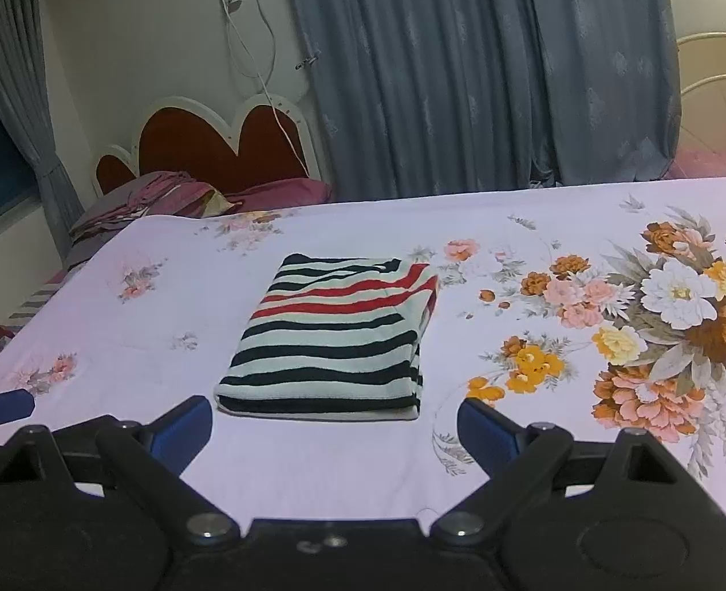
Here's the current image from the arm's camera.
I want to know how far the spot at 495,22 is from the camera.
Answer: From the lens, the spot at 495,22 is about 136.0cm away.
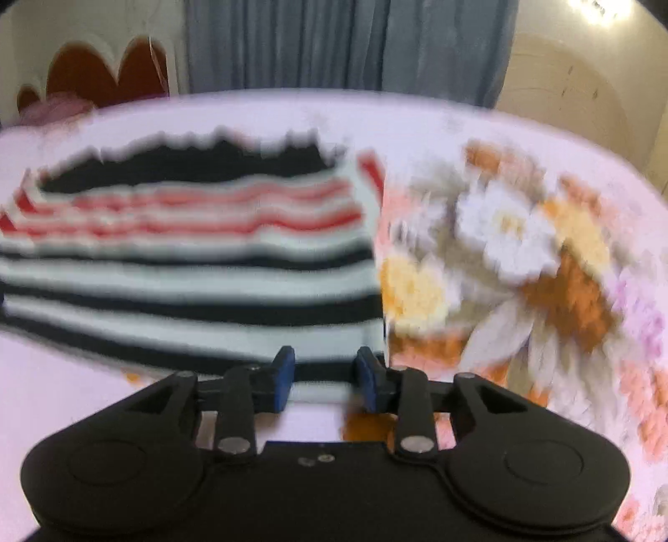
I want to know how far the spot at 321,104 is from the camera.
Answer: From the lens, the spot at 321,104 is about 43.6cm away.
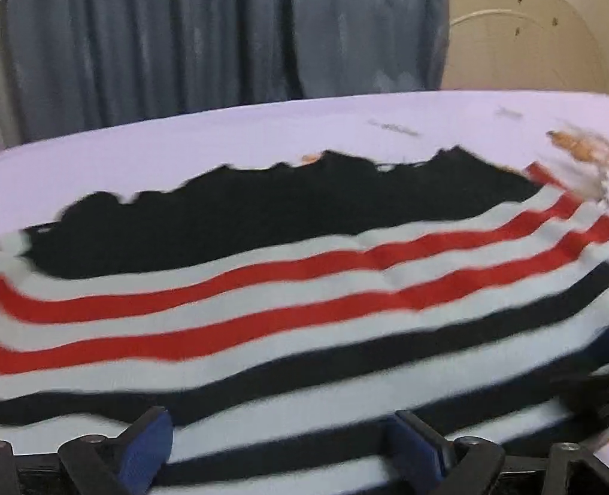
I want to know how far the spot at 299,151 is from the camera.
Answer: From the lens, the spot at 299,151 is about 39.1cm away.
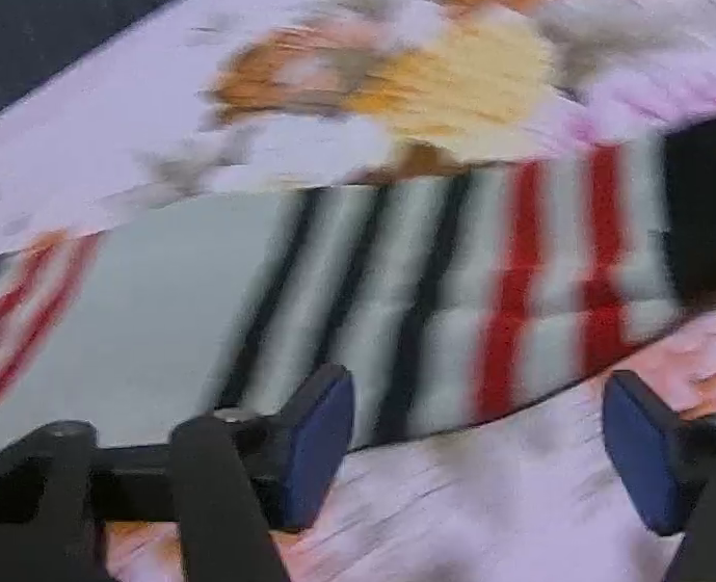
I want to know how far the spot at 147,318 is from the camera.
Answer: From the lens, the spot at 147,318 is about 34.1cm away.
